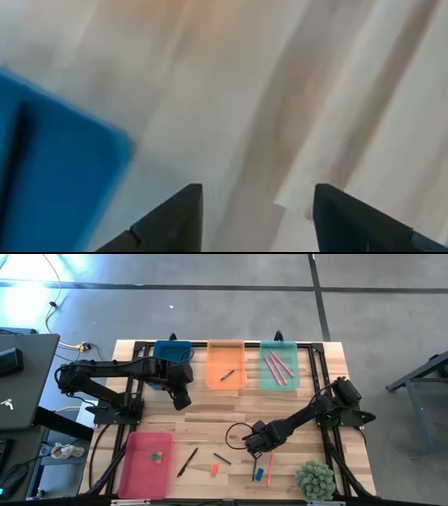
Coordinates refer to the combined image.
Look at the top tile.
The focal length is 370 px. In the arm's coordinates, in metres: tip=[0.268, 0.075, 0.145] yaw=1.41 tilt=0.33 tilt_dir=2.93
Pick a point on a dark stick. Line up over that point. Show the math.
Dark stick: at (2, 187)
Spot straight below the gripper: (242, 161)
Error right in the picture ≈ -0.173 m
Error up in the picture ≈ -0.017 m
Picture right, in the arm's axes = (cos(yaw), sin(yaw)) = (cos(1.41), sin(1.41)) = (0.160, 0.987)
Picture up, in the arm's axes = (-sin(yaw), cos(yaw)) = (-0.987, 0.160)
Move = error right · picture right + error up · picture up = -0.173 · (0.160, 0.987) + (-0.017) · (-0.987, 0.160) = (-0.011, -0.173) m
New position = tip + move = (0.268, 0.075) + (-0.011, -0.173) = (0.257, -0.098) m
Length of the move = √((-0.011)² + (-0.173)²) = 0.173 m
Lined up before the move (within 0.02 m)? 0.173 ≥ 0.02, so no
